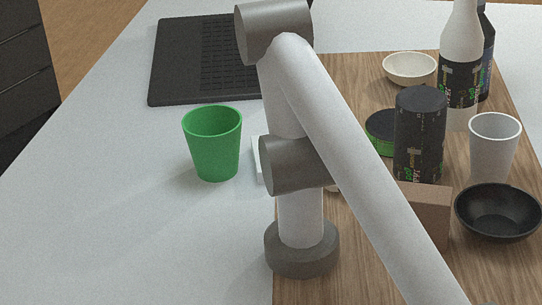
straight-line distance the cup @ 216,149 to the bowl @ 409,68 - 41.6cm
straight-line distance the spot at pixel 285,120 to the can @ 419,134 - 23.1cm
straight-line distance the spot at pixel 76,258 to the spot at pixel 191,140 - 21.2cm
